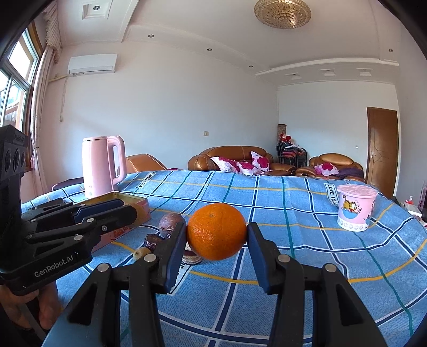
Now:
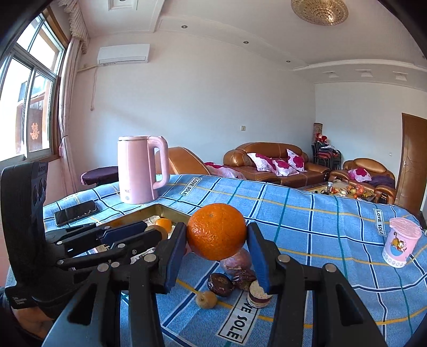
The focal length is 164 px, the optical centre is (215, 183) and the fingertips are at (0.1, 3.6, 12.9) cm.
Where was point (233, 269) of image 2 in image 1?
[167, 230]
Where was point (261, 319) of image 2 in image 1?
[193, 273]
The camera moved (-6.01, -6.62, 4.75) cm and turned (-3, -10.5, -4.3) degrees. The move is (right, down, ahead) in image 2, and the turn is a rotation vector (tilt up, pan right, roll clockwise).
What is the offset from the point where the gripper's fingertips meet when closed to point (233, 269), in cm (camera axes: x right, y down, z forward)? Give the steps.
In image 1: (167, 230)
Lens distortion: too large to triangulate
Depth by eye ≈ 21.0 cm
Right of the camera ≈ 2.5 cm
Down from the camera ≈ 12.2 cm
From the fingertips = (right, down, depth) - fingertips = (2.5, 12.2, 21.0) - (0.1, 3.6, 12.9) = (2.4, 8.6, 8.1) cm
Is that point where the fingertips would close? no
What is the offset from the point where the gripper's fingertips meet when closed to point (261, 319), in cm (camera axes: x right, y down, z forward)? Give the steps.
In image 1: (193, 273)
Lens distortion: too large to triangulate
Depth by eye ≈ 14.8 cm
Right of the camera ≈ 5.8 cm
Down from the camera ≈ 17.0 cm
From the fingertips = (right, down, depth) - fingertips = (5.8, 17.0, 14.8) - (0.1, 3.6, 12.9) = (5.7, 13.4, 1.9) cm
Is that point where the fingertips would close? no
